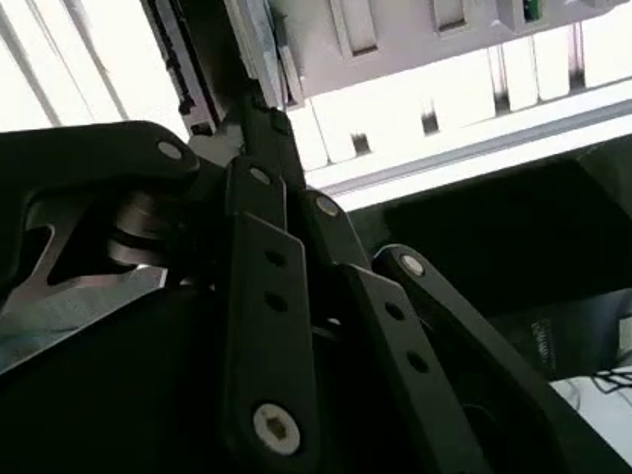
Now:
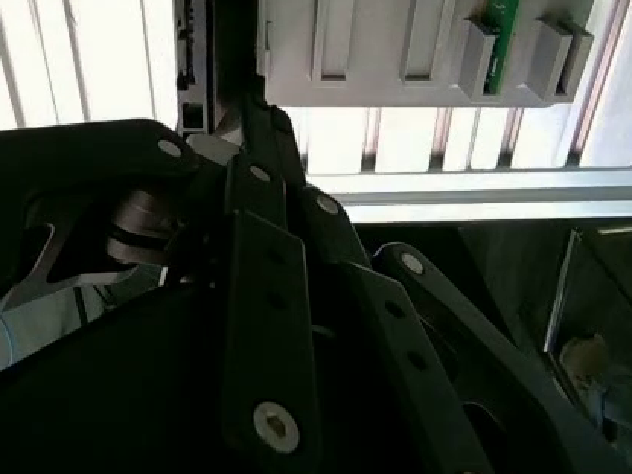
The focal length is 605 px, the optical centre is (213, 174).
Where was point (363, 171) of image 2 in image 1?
[426, 133]
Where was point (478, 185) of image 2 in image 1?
[554, 115]
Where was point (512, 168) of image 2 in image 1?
[588, 87]
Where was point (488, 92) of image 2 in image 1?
[530, 18]
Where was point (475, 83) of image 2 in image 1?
[514, 13]
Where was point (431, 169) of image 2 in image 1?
[499, 113]
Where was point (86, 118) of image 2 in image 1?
hidden
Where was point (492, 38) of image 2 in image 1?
out of view
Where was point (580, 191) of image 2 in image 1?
out of view
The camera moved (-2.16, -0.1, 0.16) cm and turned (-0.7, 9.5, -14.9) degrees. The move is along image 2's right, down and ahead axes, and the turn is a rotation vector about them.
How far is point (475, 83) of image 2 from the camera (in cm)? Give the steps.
Match in image 1: (514, 13)
Lens distortion: small
With the camera's turn undone = (514, 13) rotated by (0.7, -9.5, 14.9) degrees = (428, 81)
Parallax in x = 428 - 475 = -47 px
Pixels from centre = 428 - 213 = 215 px
Depth = (focal length × move right - pixels from centre × move ahead) / parallax = (605 × (-2.16) - 215 × 0.16) / (-47) = (-1306.8 - 34.4) / (-47) = -1341.2 / (-47) = 28.5 cm
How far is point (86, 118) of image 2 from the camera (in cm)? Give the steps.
Match in image 1: hidden, so can't triangulate
Estimated depth ≈ 34.5 cm
